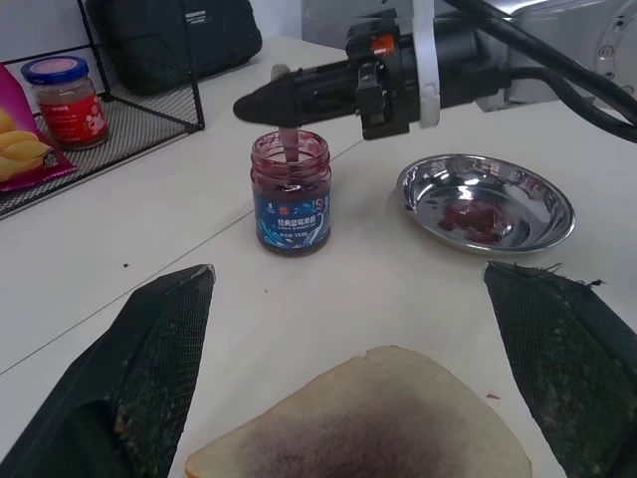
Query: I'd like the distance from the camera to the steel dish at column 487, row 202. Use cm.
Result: 34.5 centimetres
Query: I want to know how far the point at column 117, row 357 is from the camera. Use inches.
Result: 2.4 inches
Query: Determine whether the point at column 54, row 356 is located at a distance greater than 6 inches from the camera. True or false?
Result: true
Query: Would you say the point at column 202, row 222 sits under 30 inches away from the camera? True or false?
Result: true
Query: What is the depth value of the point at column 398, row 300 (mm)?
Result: 265 millimetres
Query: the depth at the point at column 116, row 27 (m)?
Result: 0.473 metres
